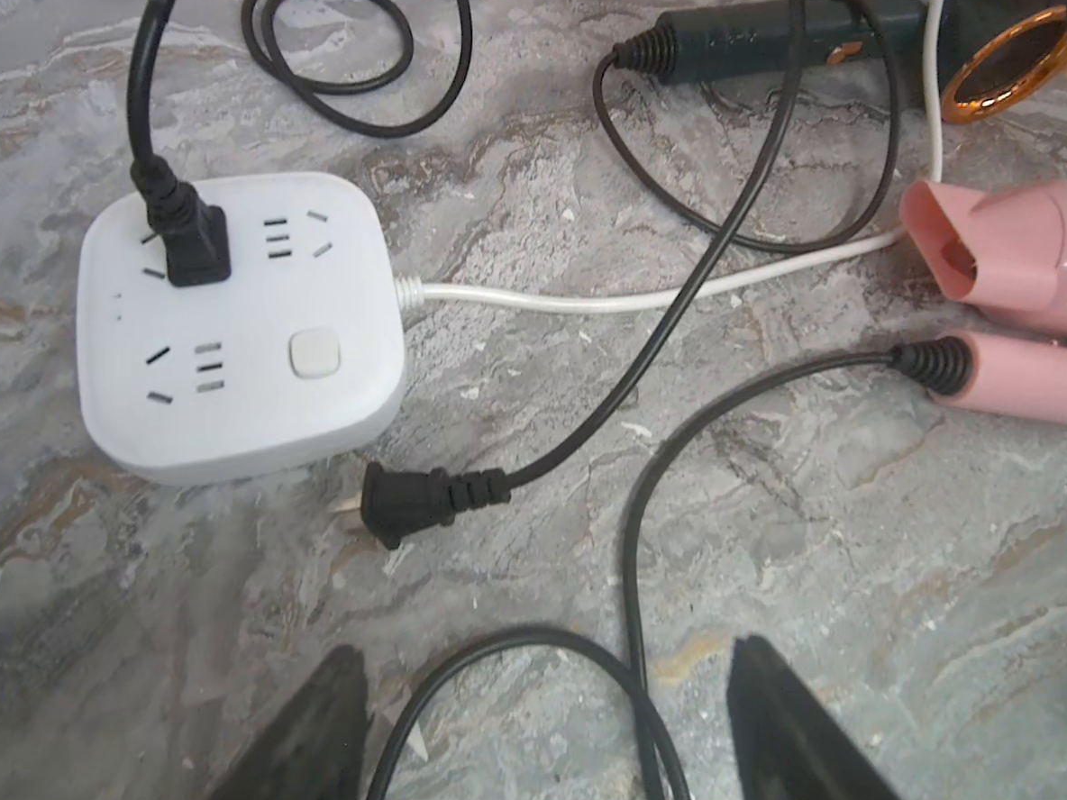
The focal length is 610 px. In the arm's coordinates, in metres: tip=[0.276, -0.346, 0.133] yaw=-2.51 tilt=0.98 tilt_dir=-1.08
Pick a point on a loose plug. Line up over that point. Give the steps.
Loose plug: pixel (404, 507)
Spot straight below the gripper: (479, 671)
Gap right in the picture ≈ -0.028 m
Gap up in the picture ≈ 0.043 m
Picture right, in the arm's axes = (cos(yaw), sin(yaw)) = (cos(-2.51), sin(-2.51)) = (-0.807, -0.590)
Picture up, in the arm's axes = (-sin(yaw), cos(yaw)) = (0.590, -0.807)
Move = gap right * picture right + gap up * picture up = -0.028 * (-0.807, -0.590) + 0.043 * (0.590, -0.807) = (0.048, -0.018) m
Goal = tip + move = (0.276, -0.346) + (0.048, -0.018) = (0.324, -0.364) m
Distance to move = sqrt(0.048^2 + (-0.018)^2) = 0.051 m
Already lined up (within 0.02 m)? 0.051 >= 0.02, so no
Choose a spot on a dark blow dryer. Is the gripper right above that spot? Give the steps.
Dark blow dryer: pixel (755, 39)
Spot straight below the gripper: (479, 671)
Gap right in the picture ≈ 0.124 m
Gap up in the picture ≈ 0.266 m
Picture right, in the arm's axes = (cos(yaw), sin(yaw)) = (cos(-2.51), sin(-2.51)) = (-0.807, -0.590)
Picture up, in the arm's axes = (-sin(yaw), cos(yaw)) = (0.590, -0.807)
Move = gap right * picture right + gap up * picture up = 0.124 * (-0.807, -0.590) + 0.266 * (0.590, -0.807) = (0.057, -0.288) m
Goal = tip + move = (0.276, -0.346) + (0.057, -0.288) = (0.333, -0.634) m
Distance to move = sqrt(0.057^2 + (-0.288)^2) = 0.294 m
Lined up (within 0.02 m)? 0.294 >= 0.02, so no
